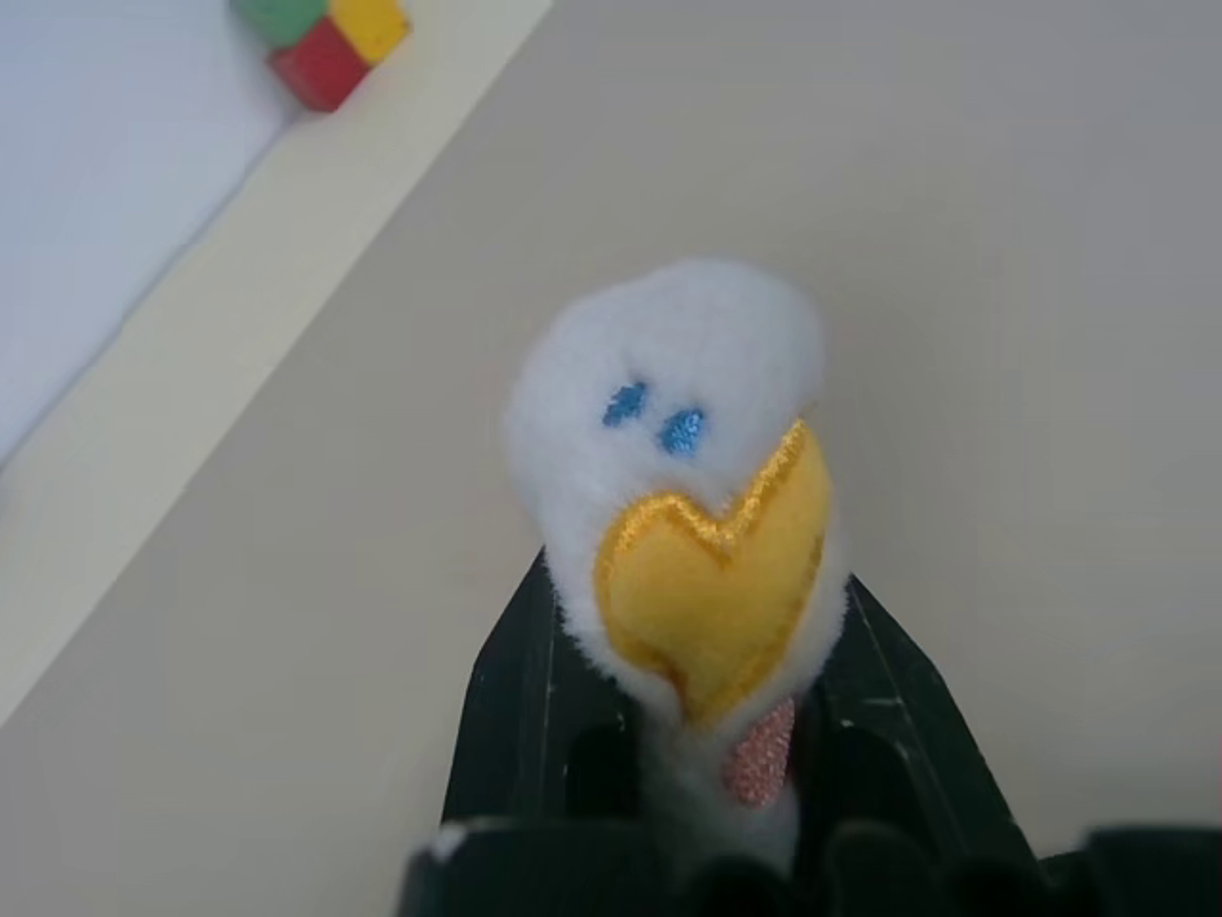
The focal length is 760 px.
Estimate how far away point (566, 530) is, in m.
0.067
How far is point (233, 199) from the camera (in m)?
0.505
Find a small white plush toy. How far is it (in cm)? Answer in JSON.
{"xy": [680, 461], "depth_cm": 6.4}
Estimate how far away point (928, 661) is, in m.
0.071
